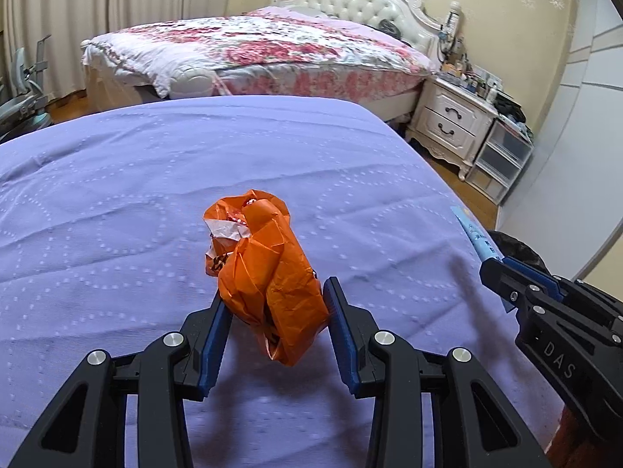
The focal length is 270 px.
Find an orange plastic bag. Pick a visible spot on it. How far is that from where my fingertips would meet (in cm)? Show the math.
Where the fingertips would meet: at (277, 291), depth ≈ 13.1 cm
Orange plastic bag: at (268, 284), depth ≈ 9.6 cm
Forward = object depth - fingertip depth = 9.6 - 13.1 = -3.5 cm
Right of the fingertips ≈ -0.3 cm
Down from the fingertips ≈ -1.2 cm
Total distance = sqrt(forward^2 + right^2 + down^2) = sqrt((-3.5)^2 + (-0.3)^2 + (-1.2)^2) = 3.7 cm
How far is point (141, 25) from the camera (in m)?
1.221
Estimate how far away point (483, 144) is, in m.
1.320
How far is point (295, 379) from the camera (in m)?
0.119
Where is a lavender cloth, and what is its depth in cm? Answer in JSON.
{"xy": [69, 238], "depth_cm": 15.6}
